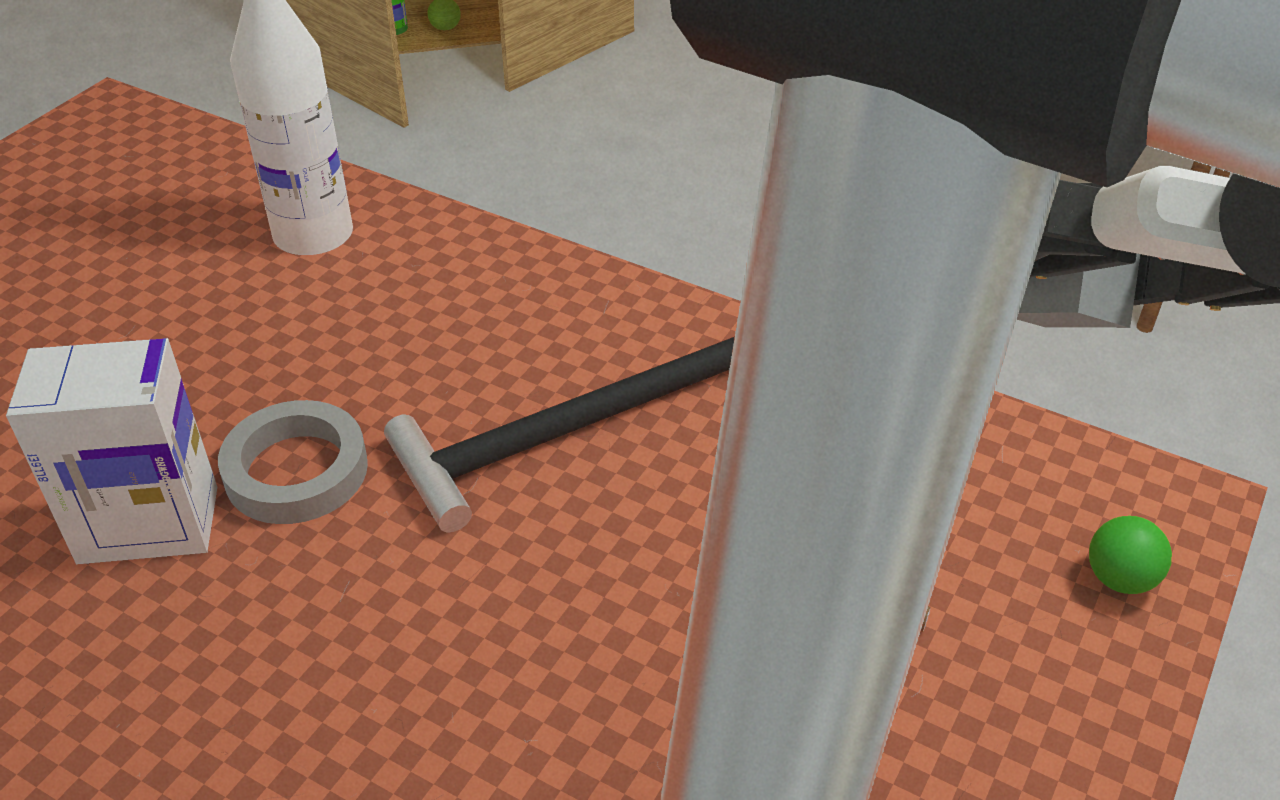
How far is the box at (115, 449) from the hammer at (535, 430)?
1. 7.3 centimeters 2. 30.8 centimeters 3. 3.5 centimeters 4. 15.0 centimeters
2. 30.8 centimeters
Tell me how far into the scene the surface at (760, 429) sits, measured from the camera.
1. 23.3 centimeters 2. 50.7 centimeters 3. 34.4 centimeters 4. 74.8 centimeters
3. 34.4 centimeters
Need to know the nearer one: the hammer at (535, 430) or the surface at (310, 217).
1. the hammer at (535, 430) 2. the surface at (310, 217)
1. the hammer at (535, 430)
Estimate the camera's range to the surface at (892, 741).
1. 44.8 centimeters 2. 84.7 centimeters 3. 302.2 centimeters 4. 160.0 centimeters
2. 84.7 centimeters
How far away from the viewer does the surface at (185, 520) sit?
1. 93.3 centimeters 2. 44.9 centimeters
1. 93.3 centimeters
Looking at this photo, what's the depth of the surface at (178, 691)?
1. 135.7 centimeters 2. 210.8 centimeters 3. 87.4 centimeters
3. 87.4 centimeters
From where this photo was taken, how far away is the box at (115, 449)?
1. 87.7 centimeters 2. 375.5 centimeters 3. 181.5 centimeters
1. 87.7 centimeters
